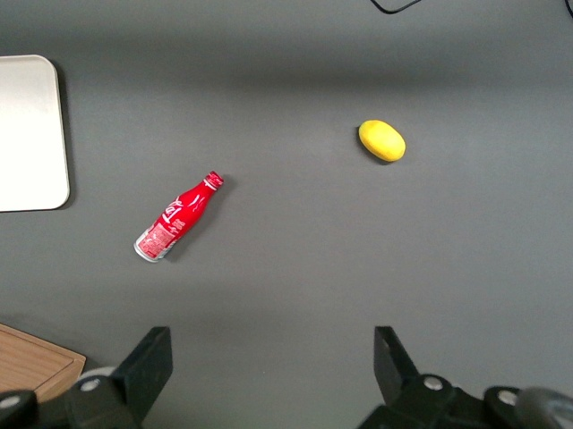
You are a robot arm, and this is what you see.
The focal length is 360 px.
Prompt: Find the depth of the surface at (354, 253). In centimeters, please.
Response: Approximately 60.0 centimeters

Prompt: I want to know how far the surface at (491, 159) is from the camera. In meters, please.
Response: Approximately 0.582 meters

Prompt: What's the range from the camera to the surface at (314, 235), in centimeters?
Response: Approximately 59.6 centimeters

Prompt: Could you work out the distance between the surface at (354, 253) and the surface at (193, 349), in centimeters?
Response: Approximately 32.6 centimeters

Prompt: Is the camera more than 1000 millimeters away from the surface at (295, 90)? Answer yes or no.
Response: No

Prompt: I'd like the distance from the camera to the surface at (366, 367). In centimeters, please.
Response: Approximately 64.9 centimeters

